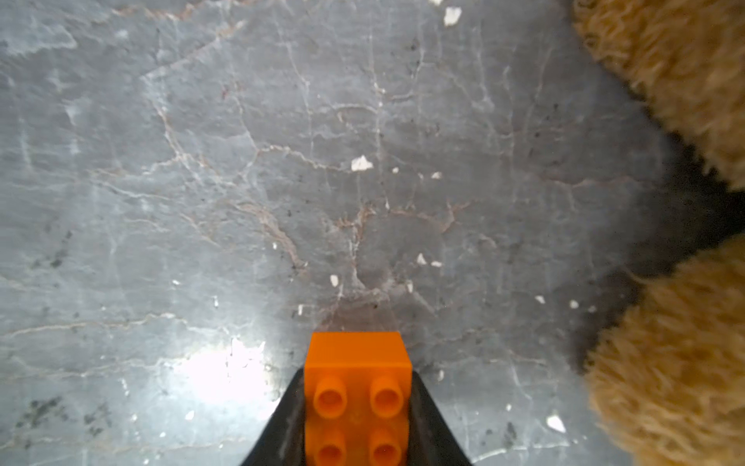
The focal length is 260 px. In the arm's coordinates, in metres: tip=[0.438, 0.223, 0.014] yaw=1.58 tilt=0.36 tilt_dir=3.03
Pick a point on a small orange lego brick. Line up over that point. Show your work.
Small orange lego brick: at (357, 386)
Spot straight below the gripper: (361, 382)
Gap right in the picture ≈ -0.002 m
Gap up in the picture ≈ 0.012 m
Picture right, in the arm's axes = (cos(yaw), sin(yaw)) = (cos(1.58), sin(1.58)) = (-0.009, 1.000)
Picture up, in the arm's axes = (-sin(yaw), cos(yaw)) = (-1.000, -0.009)
Move = gap right × picture right + gap up × picture up = -0.002 × (-0.009, 1.000) + 0.012 × (-1.000, -0.009) = (-0.012, -0.002) m
New position = tip + move = (0.438, 0.223) + (-0.012, -0.002) = (0.426, 0.221) m
Length of the move = √((-0.012)² + (-0.002)²) = 0.012 m
Lined up already (within 0.02 m)? 0.012 < 0.02, so yes
